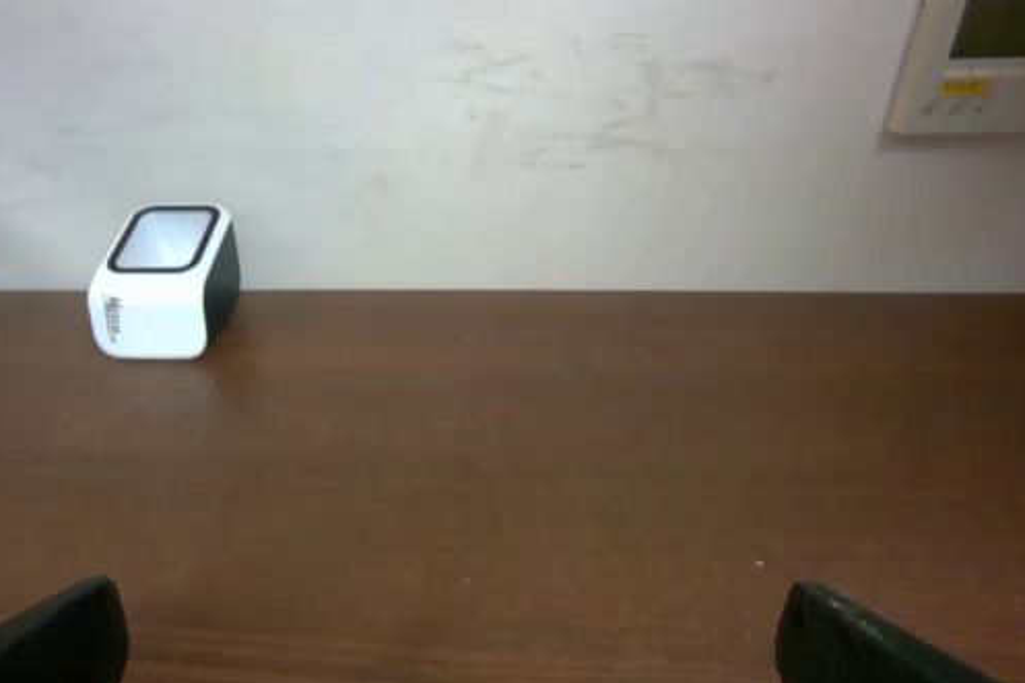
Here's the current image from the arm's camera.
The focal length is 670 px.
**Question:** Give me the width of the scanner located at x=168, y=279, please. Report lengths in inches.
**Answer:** about 4.7 inches

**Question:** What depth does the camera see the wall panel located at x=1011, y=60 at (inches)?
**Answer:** about 19.8 inches

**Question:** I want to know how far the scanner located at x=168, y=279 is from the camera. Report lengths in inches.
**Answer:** about 19.7 inches

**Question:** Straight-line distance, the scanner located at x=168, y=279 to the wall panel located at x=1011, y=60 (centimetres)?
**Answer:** about 65.8 centimetres

